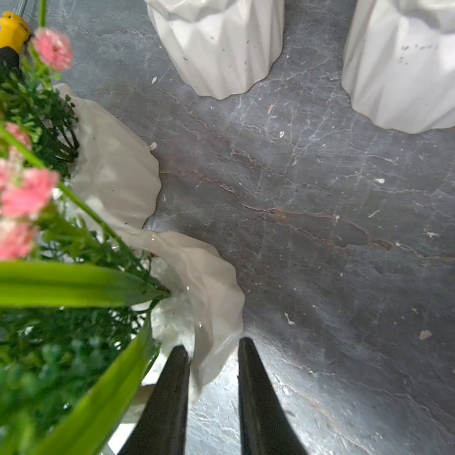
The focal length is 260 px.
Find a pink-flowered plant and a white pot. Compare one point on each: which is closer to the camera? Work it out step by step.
Pink-flowered plant: at (50, 43), depth ≈ 7.8 cm
White pot: at (220, 36), depth ≈ 15.0 cm
Compare the depths: 7.8 < 15.0
Closer: pink-flowered plant
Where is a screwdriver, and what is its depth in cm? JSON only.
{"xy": [13, 36], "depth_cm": 27.3}
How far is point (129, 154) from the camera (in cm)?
17.2
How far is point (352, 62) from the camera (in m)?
0.15
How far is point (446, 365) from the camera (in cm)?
14.2
